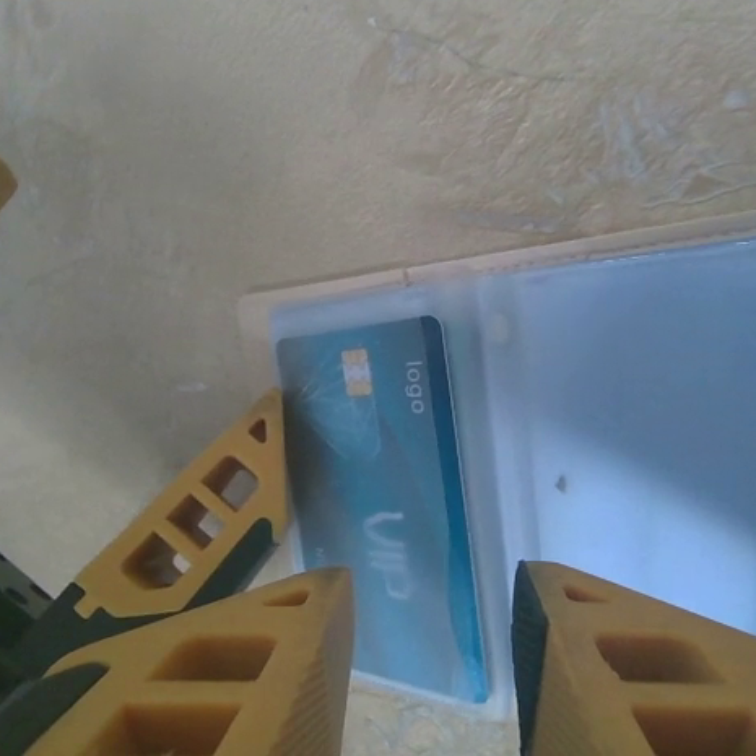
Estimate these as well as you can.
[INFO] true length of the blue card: 8.6cm
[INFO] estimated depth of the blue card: 15.0cm
